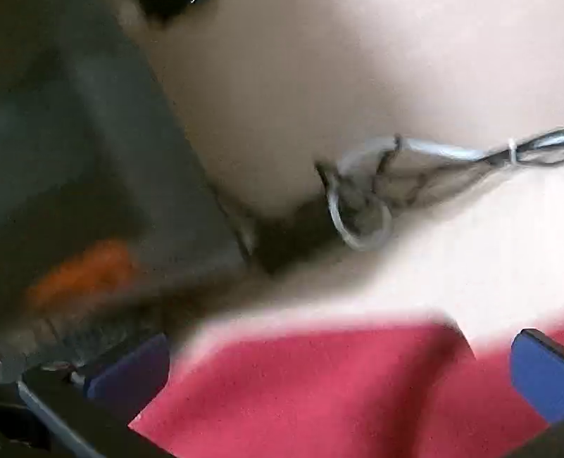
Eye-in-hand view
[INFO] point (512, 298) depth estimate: 0.29 meters
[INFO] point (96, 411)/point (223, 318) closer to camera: point (96, 411)
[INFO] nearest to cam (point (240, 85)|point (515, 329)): point (515, 329)
